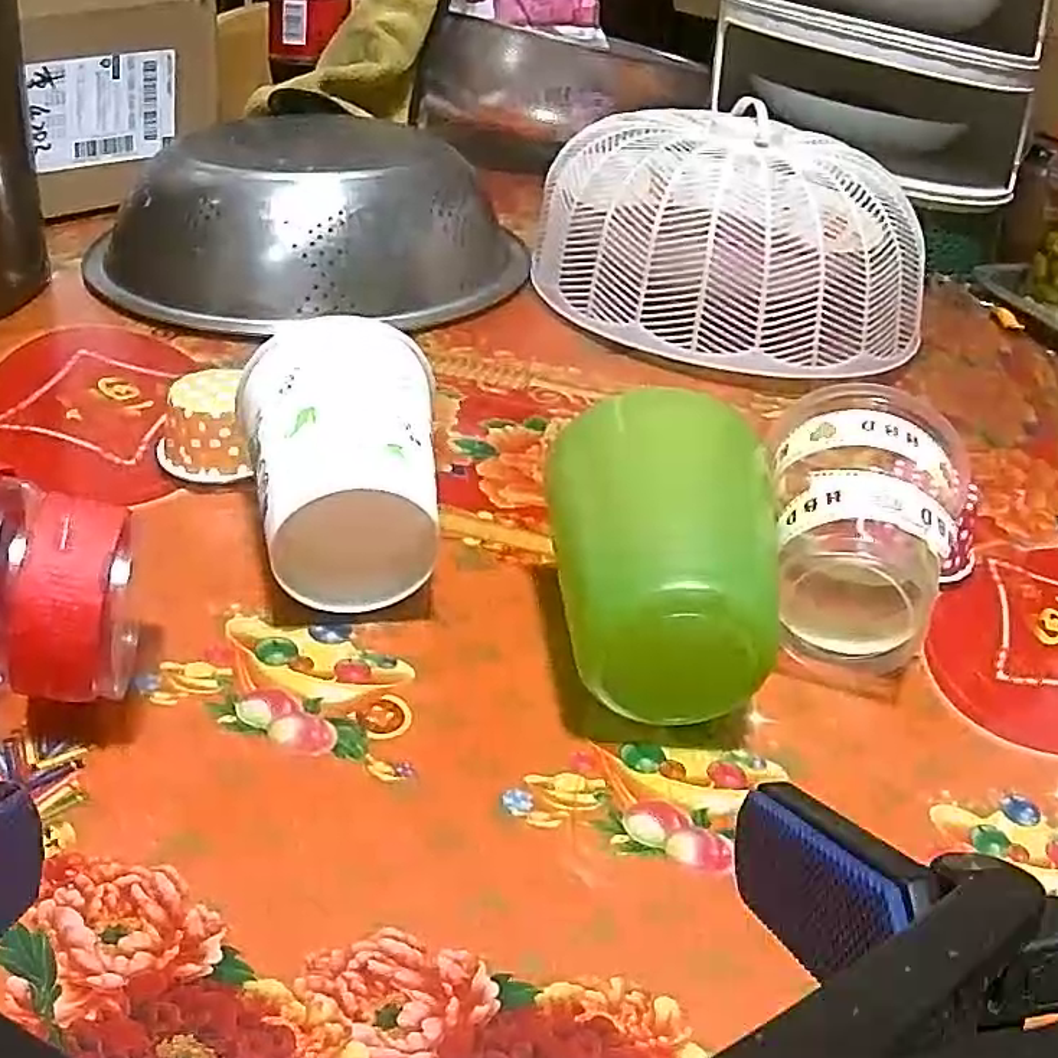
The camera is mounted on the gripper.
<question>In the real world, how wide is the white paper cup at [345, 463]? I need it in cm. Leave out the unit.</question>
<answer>5.6</answer>
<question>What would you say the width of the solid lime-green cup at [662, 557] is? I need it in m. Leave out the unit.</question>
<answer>0.063</answer>
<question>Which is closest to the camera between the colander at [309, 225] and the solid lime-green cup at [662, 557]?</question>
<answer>solid lime-green cup</answer>
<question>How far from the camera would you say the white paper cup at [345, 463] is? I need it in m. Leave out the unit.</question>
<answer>0.309</answer>
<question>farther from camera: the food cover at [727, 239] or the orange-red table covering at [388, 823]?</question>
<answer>food cover</answer>
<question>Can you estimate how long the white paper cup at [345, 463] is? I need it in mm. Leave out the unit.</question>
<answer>99</answer>
